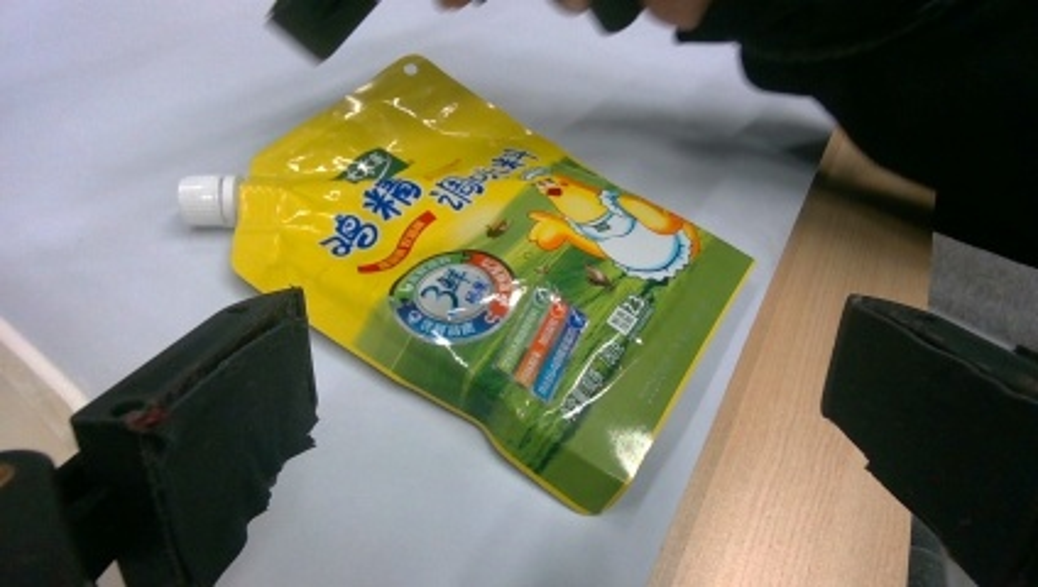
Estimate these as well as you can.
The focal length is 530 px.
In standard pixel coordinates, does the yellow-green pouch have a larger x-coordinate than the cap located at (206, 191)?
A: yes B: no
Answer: A: yes
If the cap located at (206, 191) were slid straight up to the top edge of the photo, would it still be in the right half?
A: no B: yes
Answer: A: no
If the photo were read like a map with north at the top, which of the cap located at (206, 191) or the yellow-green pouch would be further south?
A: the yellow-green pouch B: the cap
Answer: A: the yellow-green pouch
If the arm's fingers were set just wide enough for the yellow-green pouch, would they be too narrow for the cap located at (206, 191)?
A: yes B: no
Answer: B: no
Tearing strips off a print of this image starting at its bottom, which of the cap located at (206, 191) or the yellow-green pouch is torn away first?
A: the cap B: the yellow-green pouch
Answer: B: the yellow-green pouch
